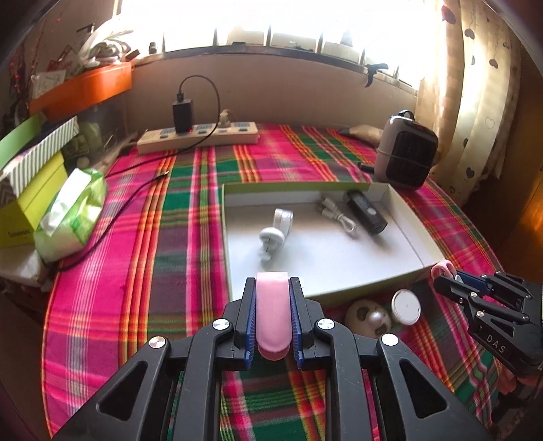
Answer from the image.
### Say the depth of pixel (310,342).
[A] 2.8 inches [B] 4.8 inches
[A] 2.8 inches

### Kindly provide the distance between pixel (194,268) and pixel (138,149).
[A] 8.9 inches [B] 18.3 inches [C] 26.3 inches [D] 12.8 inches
[D] 12.8 inches

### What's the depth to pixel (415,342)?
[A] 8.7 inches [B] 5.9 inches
[B] 5.9 inches

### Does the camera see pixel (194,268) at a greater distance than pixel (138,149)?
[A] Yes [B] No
[B] No

